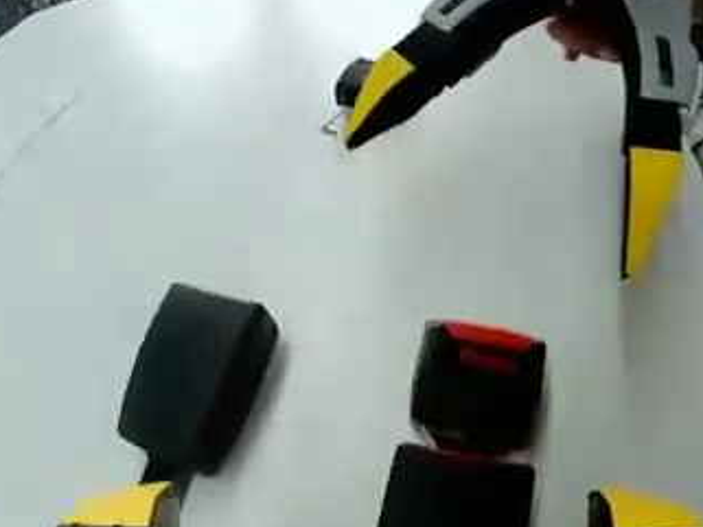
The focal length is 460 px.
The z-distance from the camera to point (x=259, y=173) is 0.287 metres.
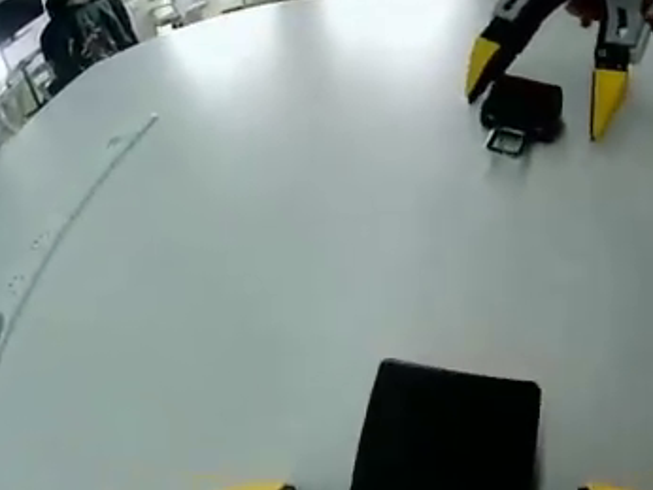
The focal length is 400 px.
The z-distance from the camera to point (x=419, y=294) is 0.166 metres.
